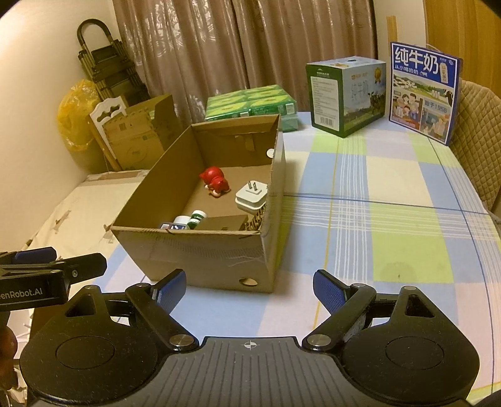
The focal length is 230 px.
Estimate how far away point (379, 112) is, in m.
0.643
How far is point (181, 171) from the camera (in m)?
0.479
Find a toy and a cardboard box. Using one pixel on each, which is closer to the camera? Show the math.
Toy: at (214, 180), depth ≈ 48.7 cm
Cardboard box: at (216, 259), depth ≈ 27.3 cm
Comparison: 27.3 < 48.7
Answer: cardboard box
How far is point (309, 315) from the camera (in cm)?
28.5
